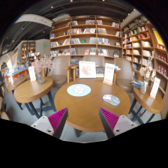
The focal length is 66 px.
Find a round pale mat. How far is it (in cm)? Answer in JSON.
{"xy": [79, 90], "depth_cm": 54.0}
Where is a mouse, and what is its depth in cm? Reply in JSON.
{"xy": [111, 99], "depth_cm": 38.7}
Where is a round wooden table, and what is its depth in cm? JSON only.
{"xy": [75, 109], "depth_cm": 34.8}
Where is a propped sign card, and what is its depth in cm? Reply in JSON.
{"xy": [87, 70], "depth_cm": 110.8}
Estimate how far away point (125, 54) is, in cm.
300.4
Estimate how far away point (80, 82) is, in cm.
68.2
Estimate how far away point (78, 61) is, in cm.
210.4
